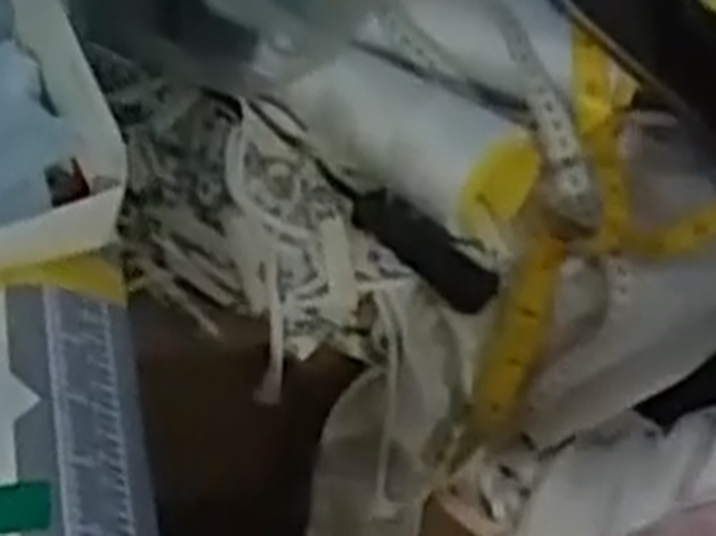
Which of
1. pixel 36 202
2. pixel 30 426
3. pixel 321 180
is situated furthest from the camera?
pixel 321 180

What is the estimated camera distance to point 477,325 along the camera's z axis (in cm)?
73.2

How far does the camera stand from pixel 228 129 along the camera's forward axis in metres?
0.788

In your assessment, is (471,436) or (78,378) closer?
(78,378)

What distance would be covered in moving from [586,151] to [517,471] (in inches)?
7.02

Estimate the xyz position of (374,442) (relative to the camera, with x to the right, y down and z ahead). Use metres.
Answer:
(0.008, 0.085, 0.723)

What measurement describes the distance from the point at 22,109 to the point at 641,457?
16.51 inches

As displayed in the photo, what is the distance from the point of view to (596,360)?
0.788m

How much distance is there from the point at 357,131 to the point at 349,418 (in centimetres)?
15.3

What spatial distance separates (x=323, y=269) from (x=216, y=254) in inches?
2.16

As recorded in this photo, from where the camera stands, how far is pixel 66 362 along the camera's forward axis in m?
0.490

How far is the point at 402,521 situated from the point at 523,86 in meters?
0.240

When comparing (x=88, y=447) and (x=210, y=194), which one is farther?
(x=210, y=194)

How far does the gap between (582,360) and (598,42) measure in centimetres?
16.7

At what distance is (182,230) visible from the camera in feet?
2.452

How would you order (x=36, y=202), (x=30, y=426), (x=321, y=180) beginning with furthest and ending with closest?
(x=321, y=180) > (x=36, y=202) > (x=30, y=426)

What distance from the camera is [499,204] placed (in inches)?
30.61

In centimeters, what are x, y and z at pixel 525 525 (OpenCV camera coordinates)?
(8.5, 13.1, 75.5)

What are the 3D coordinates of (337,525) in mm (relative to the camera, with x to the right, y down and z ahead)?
(-11, 131, 750)

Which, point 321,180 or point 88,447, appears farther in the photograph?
point 321,180

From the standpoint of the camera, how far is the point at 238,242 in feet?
2.444

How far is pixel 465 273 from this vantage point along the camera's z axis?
736 millimetres

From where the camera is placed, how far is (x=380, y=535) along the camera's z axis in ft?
2.452
